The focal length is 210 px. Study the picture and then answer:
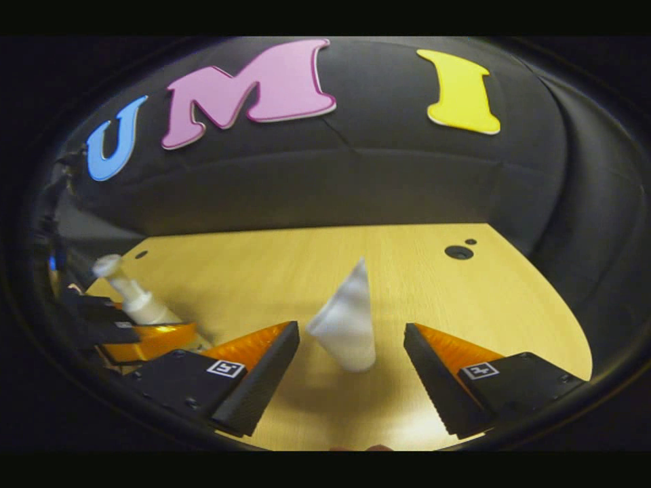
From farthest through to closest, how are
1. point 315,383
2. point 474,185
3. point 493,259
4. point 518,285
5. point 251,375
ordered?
point 474,185, point 493,259, point 518,285, point 315,383, point 251,375

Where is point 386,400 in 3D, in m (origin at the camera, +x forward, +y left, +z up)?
(0.128, -0.052, -0.165)

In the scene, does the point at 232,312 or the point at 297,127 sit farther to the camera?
the point at 297,127

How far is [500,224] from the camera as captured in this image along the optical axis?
40.7 centimetres

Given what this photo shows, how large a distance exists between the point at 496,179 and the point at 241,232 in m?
0.658

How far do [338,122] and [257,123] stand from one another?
0.159m

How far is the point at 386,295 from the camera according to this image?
0.840 feet

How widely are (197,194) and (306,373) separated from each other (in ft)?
1.675

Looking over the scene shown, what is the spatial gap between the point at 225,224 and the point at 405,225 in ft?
1.530

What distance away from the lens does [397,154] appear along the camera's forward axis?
1.128 ft

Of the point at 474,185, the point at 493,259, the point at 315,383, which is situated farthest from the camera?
the point at 474,185

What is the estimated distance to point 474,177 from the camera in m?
0.339

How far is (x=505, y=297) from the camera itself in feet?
0.652

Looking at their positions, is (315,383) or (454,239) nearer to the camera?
(315,383)

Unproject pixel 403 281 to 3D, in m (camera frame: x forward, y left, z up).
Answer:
(0.276, -0.111, -0.060)

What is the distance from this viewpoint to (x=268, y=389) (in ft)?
0.241

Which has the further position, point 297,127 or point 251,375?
point 297,127

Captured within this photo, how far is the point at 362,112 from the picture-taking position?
28.9cm

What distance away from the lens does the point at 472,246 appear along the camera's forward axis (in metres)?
0.338

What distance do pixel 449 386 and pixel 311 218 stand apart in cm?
45.8

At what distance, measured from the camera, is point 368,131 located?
0.318 m

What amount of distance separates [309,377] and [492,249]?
421 millimetres

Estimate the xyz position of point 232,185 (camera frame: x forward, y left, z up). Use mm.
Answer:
(420, 218, 157)
